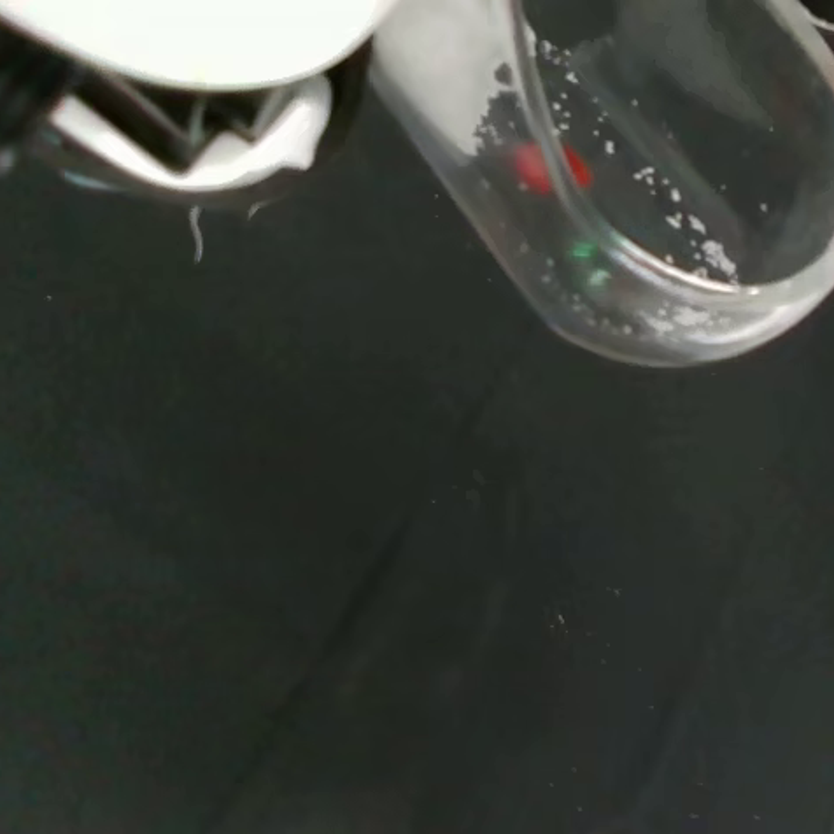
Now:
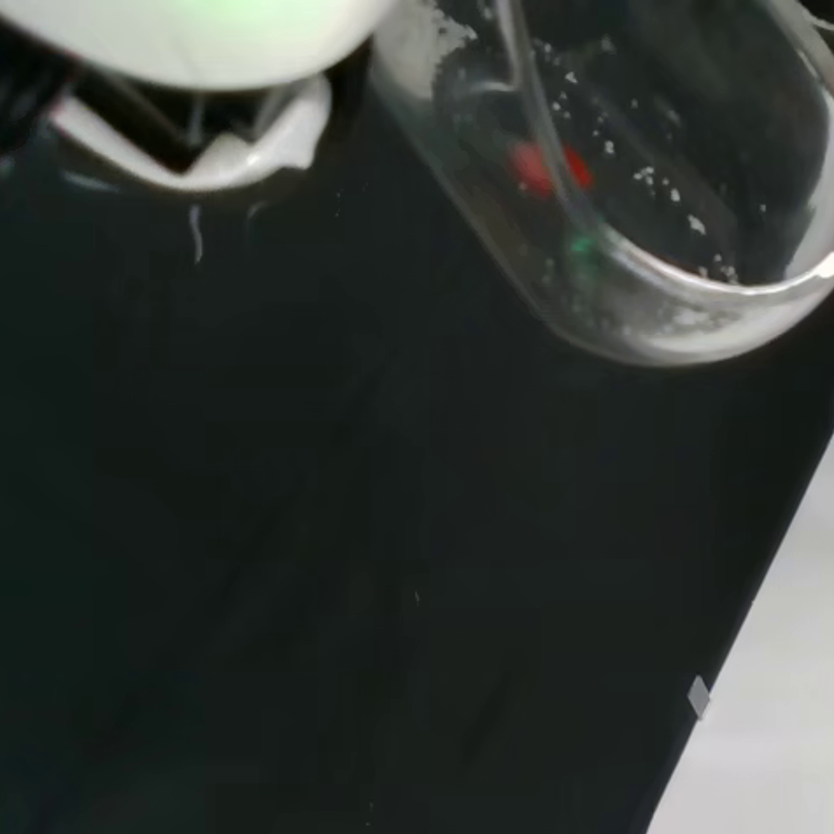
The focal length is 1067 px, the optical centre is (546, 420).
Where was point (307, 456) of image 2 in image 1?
[426, 472]
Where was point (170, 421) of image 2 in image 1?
[277, 443]
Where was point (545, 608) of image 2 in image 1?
[704, 624]
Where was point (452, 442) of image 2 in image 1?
[583, 449]
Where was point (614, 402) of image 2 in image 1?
[759, 397]
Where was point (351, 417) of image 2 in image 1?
[470, 429]
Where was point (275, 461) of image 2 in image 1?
[393, 480]
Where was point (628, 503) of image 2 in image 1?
[786, 506]
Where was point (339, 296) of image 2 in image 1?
[445, 301]
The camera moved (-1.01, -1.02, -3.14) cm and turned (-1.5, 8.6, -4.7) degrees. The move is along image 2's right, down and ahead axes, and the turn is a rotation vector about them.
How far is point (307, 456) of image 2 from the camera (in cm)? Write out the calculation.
In image 1: (426, 472)
Lens distortion: small
Without the rotation = (426, 472) rotated by (1.5, -8.6, 4.7) degrees = (257, 428)
Parallax in x = 257 − 307 = -50 px
Pixels from centre = 257 − 546 = -289 px
Depth = (focal length × move right − pixels from centre × move ahead) ÷ parallax = (1067 × (-1.01) − (-289) × (-3.14)) ÷ (-50) = (-1077.67 − 907.46) ÷ (-50) = -1985.13 ÷ (-50) = 39.7 cm
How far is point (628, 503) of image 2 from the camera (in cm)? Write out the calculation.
In image 1: (786, 506)
Lens distortion: small
Without the rotation = (786, 506) rotated by (1.5, -8.6, 4.7) degrees = (615, 489)
Parallax in y = 489 − 503 = -14 px
Pixels from centre = 489 − 420 = 69 px
Depth = (focal length × move down − pixels from centre × move ahead) ÷ parallax = (1067 × (-1.02) − 69 × (-3.14)) ÷ (-14) = (-1088.34 − (-216.66)) ÷ (-14) = -871.68 ÷ (-14) = 62.3 cm
